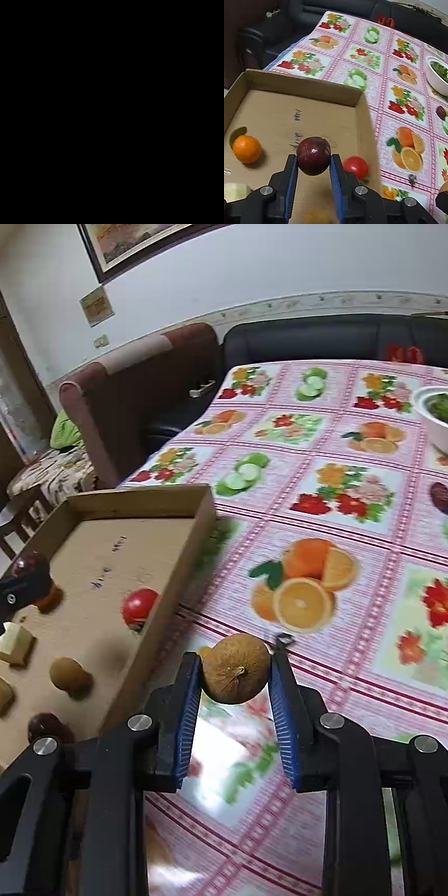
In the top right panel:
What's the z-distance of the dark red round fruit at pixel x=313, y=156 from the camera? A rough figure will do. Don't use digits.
one hundred eleven millimetres
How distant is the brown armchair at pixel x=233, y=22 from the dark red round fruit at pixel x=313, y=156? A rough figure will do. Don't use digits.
one thousand three hundred thirty-seven millimetres
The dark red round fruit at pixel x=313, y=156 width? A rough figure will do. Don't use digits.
twenty-four millimetres
